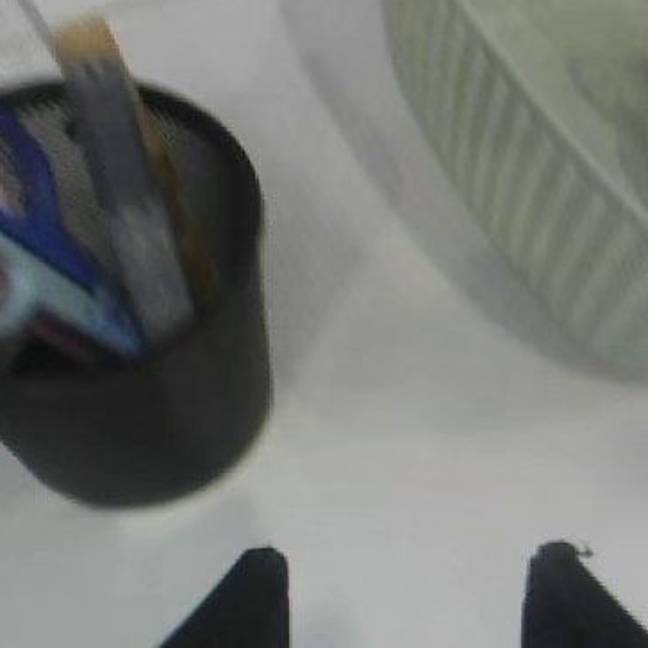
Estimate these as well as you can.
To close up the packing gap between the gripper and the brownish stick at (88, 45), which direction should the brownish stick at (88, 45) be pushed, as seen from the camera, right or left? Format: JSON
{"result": "right"}
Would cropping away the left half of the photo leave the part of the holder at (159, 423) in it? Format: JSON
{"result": "no"}
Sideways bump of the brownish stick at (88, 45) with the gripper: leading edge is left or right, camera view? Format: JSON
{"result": "left"}
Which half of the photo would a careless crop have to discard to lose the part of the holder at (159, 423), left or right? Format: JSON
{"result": "left"}
